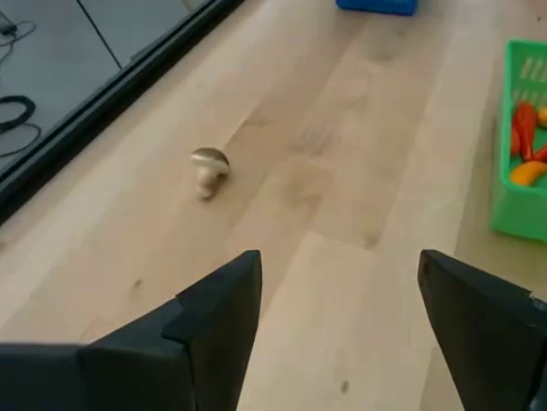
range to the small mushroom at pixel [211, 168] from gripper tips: 0.176 meters.
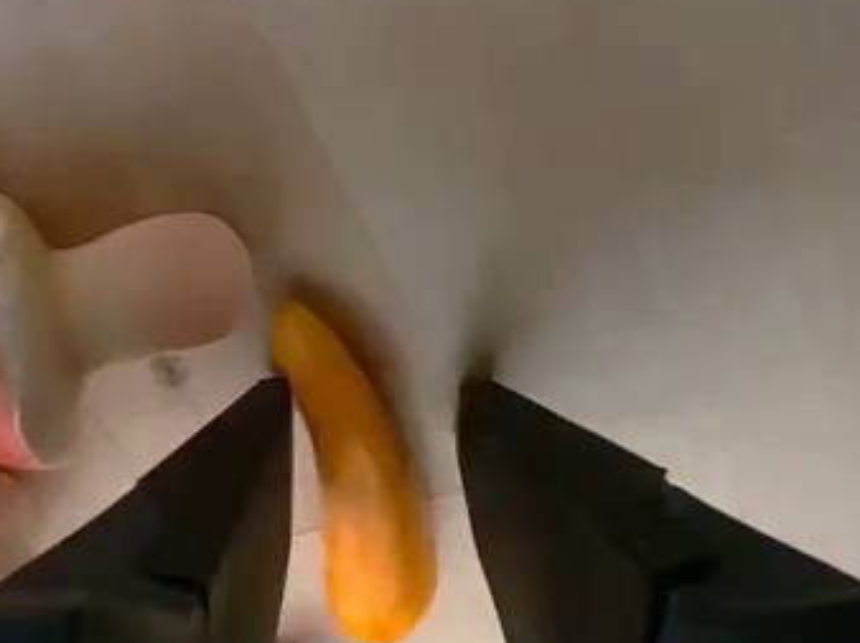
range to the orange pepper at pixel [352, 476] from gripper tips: 0.012 meters.
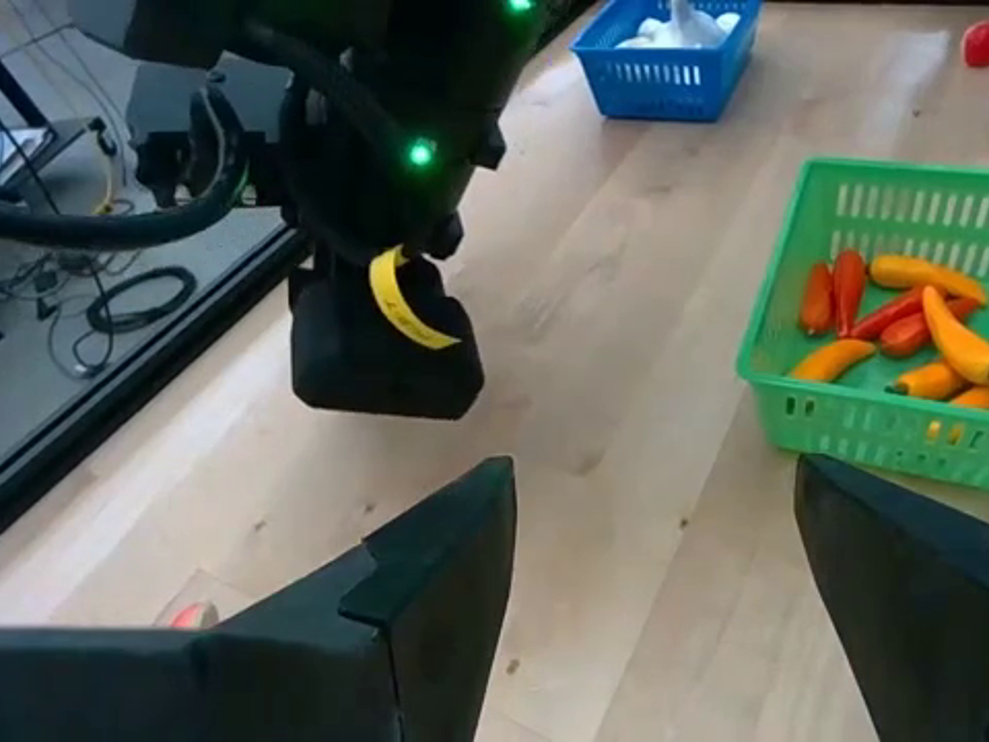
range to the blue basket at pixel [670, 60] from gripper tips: 0.417 meters.
